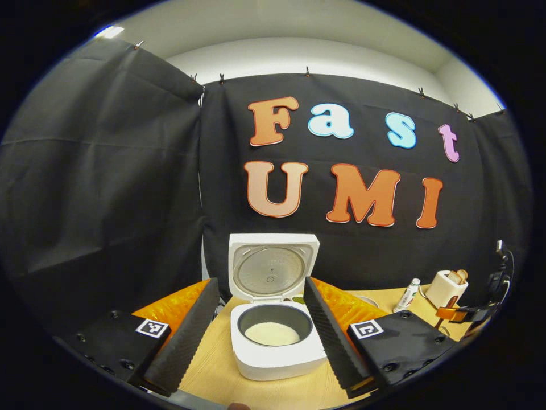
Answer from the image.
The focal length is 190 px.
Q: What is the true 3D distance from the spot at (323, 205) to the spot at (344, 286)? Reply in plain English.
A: Looks like 52.8 cm.
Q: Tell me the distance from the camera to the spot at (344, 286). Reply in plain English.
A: I'd estimate 86.3 cm.
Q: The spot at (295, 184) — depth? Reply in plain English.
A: 88.7 cm or so.
